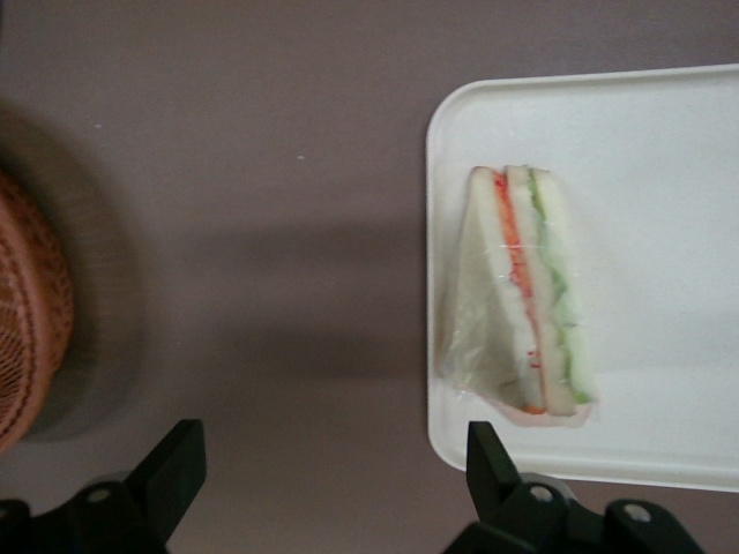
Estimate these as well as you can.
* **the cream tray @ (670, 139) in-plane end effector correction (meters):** 0.186 to the right, 0.119 up
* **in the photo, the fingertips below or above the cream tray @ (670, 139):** below
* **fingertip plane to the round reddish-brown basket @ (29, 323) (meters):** 0.139
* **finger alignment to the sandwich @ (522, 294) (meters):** 0.097 to the right, 0.030 up
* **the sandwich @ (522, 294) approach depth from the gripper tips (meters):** 0.095
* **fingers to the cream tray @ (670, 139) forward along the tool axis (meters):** 0.116
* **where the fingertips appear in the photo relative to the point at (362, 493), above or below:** above
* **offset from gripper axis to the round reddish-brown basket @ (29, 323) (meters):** 0.217 to the left, 0.002 up
